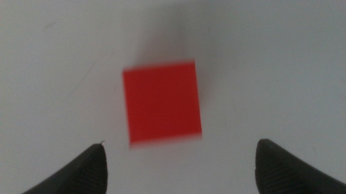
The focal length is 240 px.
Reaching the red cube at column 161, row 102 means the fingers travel 0.01 metres left, 0.01 metres up and 0.05 metres forward.
